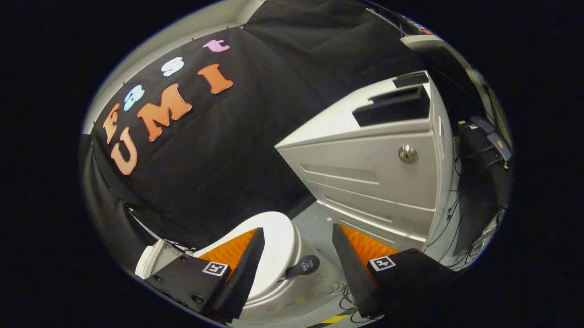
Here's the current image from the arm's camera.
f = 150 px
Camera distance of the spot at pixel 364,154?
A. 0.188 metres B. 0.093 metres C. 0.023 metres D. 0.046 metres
A

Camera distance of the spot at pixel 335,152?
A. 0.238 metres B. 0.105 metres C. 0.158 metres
A

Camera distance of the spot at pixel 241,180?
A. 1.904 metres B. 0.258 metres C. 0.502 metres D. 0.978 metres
D

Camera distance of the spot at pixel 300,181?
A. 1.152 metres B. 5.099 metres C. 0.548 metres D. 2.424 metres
A

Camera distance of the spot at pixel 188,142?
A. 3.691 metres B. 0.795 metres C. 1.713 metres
B

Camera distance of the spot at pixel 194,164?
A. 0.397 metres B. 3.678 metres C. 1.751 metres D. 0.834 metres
D

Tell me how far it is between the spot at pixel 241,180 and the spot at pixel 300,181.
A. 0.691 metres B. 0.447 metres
B

